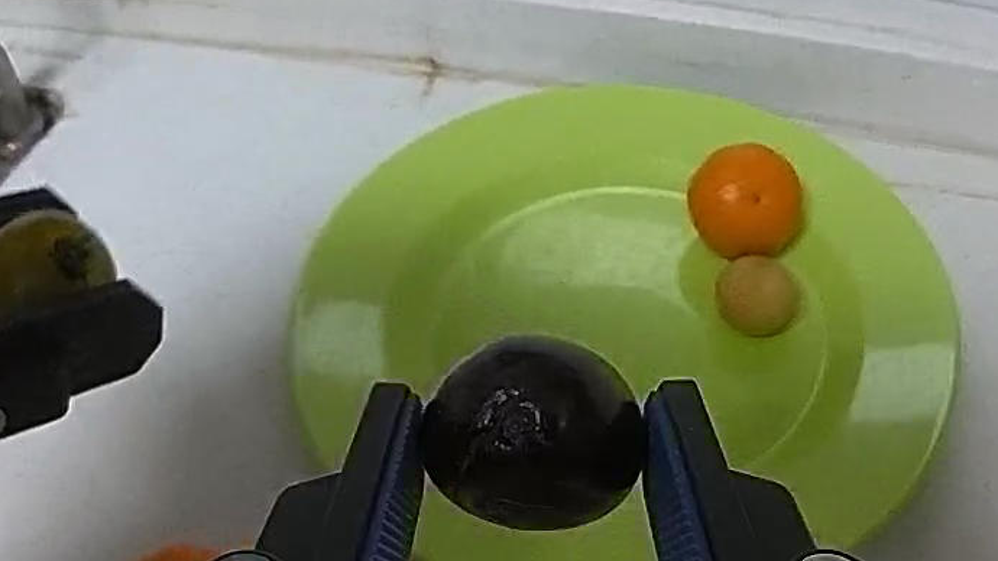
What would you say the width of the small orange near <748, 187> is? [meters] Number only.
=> 0.039
